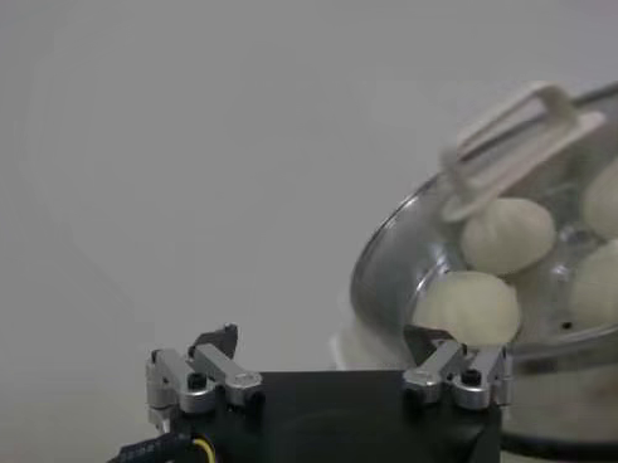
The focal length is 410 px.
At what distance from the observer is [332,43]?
53.3cm

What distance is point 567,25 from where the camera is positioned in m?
0.572

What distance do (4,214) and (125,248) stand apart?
0.157 metres

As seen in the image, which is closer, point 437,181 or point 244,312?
point 437,181

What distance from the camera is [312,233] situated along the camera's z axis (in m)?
0.589

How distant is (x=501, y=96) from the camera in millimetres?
581

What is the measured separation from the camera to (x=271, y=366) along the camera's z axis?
0.628m

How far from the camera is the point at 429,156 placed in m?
0.587

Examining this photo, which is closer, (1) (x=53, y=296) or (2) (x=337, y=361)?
(2) (x=337, y=361)

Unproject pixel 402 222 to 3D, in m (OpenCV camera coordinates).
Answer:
(0.085, -0.009, 0.383)

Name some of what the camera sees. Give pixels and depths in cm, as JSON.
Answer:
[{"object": "cover", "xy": [397, 244], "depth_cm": 37.0}]

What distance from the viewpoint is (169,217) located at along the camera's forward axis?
0.557 metres

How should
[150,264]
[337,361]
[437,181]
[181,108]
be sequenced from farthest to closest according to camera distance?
[150,264], [181,108], [437,181], [337,361]

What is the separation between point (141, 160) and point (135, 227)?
90mm

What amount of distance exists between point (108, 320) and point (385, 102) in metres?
0.490

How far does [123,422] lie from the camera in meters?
0.616

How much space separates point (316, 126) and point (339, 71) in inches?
3.00

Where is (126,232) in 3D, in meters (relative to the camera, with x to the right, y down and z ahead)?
(-0.248, 0.001, 0.553)
